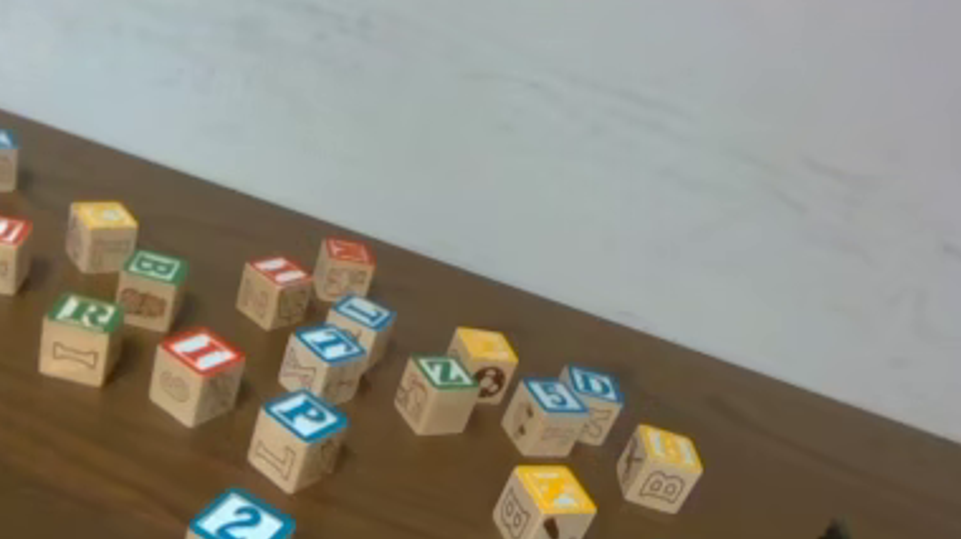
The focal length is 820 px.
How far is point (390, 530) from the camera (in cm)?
36.2
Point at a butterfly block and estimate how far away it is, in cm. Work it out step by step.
Position in the image: (542, 509)
Edges: (494, 513), (593, 513)
Size in the image = 593 - 494 = 99 px
Physical size ≈ 4.4 cm
Distance from the camera = focal length × physical size / size in the image = 820 × 4.4 / 99 = 36.4 cm
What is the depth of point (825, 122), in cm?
52.6
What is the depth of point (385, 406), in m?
0.44
